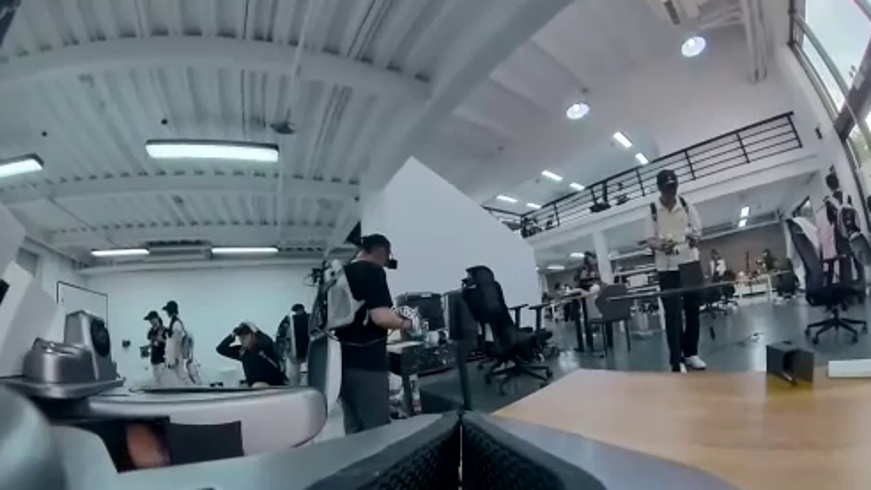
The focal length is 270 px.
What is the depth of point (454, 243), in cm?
427.2
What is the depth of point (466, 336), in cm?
383.5
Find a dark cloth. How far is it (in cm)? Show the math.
Position in the image: (363, 340)
Edge pixels: (359, 370), (368, 262)
Span in pixels = sqrt((368 - 359)^2 + (370 - 262)^2) = 108 px
Real span: about 60.9 cm
Depth = focal length * real span / span in pixels = 270 * 60.9 / 108 = 152.2 cm
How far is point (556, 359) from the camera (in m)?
3.095
